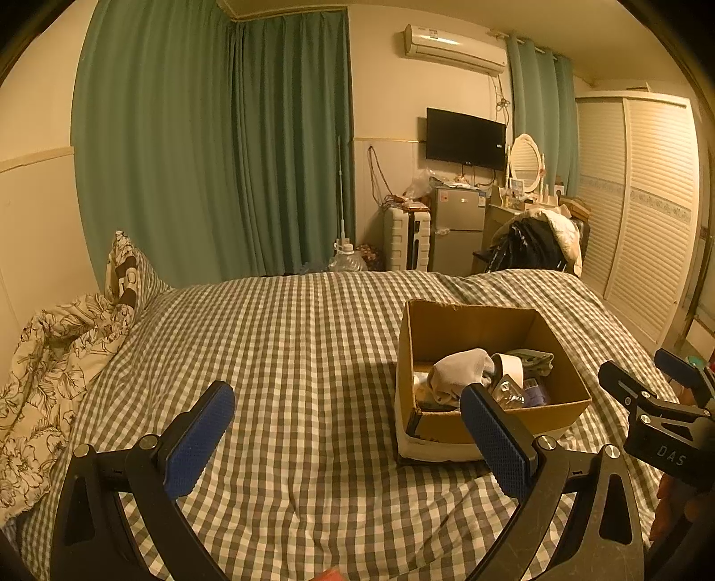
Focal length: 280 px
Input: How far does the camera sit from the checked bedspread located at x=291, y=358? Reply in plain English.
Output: About 17.0 in.
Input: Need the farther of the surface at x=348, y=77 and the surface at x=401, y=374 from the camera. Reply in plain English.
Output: The surface at x=348, y=77 is farther.
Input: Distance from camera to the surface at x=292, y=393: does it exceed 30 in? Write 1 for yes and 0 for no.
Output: 0
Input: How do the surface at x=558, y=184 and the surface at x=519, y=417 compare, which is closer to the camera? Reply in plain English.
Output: That would be the surface at x=519, y=417.
